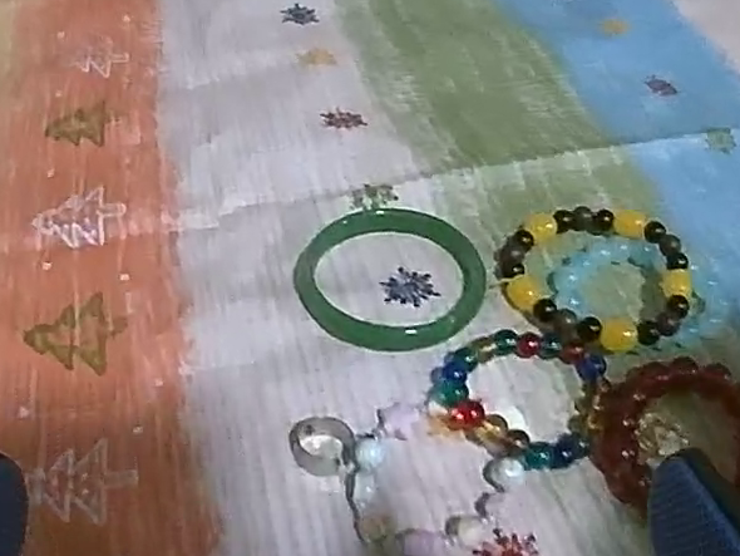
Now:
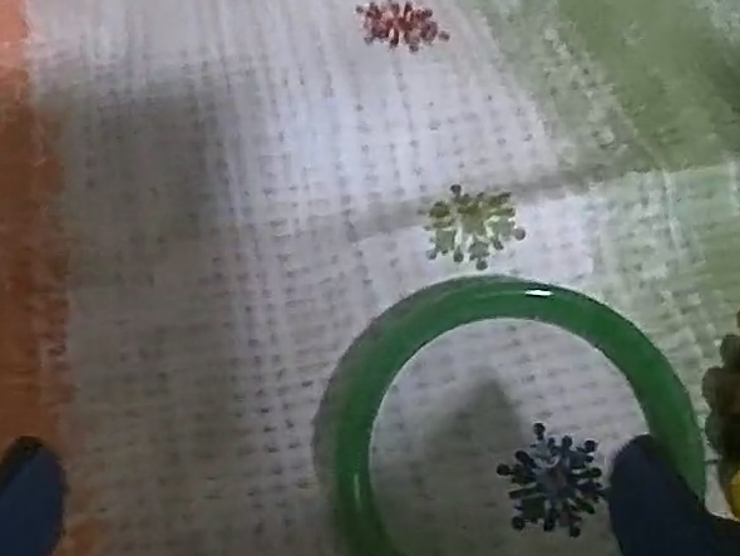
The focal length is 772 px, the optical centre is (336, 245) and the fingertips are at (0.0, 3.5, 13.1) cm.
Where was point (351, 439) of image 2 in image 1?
[309, 273]
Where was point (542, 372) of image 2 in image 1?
[403, 250]
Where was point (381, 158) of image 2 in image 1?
[329, 172]
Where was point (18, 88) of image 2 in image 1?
[153, 149]
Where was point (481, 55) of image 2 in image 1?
[382, 130]
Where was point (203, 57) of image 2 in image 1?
[244, 134]
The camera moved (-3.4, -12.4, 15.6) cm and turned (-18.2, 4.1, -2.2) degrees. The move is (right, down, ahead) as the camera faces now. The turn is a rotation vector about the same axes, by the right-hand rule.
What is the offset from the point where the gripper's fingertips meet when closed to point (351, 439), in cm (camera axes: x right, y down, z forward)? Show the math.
Match in image 1: (309, 273)
Lens distortion: small
With the camera's turn undone = (309, 273) rotated by (18.2, -4.1, 2.2) degrees = (255, 19)
Disparity in y = 19 - 439 = -420 px
Pixels from centre = 19 - 245 = -226 px
Depth = (focal length * move down - pixels from centre * move ahead) / disparity = (772 * (-12.4) - (-226) * 15.6) / (-420) = (-9572.8 - (-3525.6)) / (-420) = -6047.2 / (-420) = 14.4 cm
Right of the camera = (x - centre x) * depth / focal length = (351 - 336) * 14.4 / 772 = 0.3 cm
Down from the camera = (y - centre y) * depth / focal length = (439 - 245) * 14.4 / 772 = 3.6 cm
Offset = (right, down, depth) - fingertips = (0.3, 3.6, 14.4) - (0.0, 3.5, 13.1) = (0.3, 0.1, 1.3) cm
Between the fingers? maybe
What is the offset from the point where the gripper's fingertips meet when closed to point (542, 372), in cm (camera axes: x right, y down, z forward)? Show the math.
Match in image 1: (403, 250)
Lens distortion: small
With the camera's turn undone = (403, 250) rotated by (18.2, -4.1, 2.2) degrees = (354, -1)
Disparity in y = -1 - 372 = -373 px
Pixels from centre = -1 - 245 = -246 px
Depth = (focal length * move down - pixels from centre * move ahead) / disparity = (772 * (-12.4) - (-246) * 15.6) / (-373) = (-9572.8 - (-3837.6)) / (-373) = -5735.2 / (-373) = 15.4 cm
Right of the camera ≈ 4.3 cm
Down from the camera ≈ 2.6 cm
Offset = (right, down, depth) - fingertips = (4.3, 2.6, 15.4) - (0.0, 3.5, 13.1) = (4.3, -0.9, 2.3) cm
Between the fingers? no
